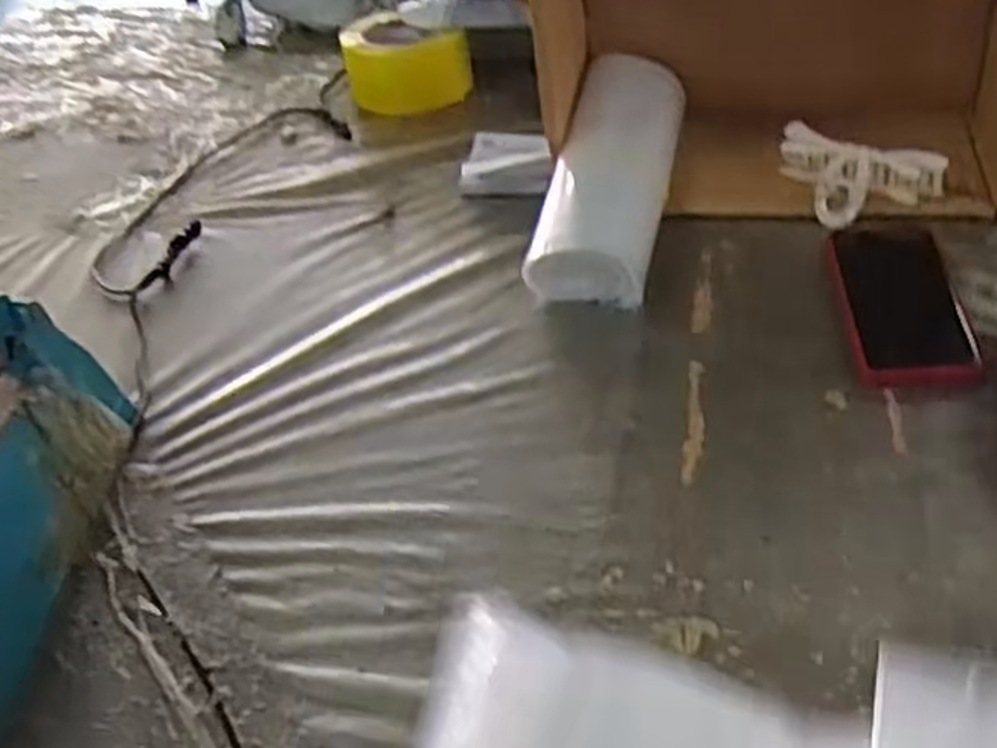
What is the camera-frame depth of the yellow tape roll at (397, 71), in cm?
100.7
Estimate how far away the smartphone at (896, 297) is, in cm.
68.7
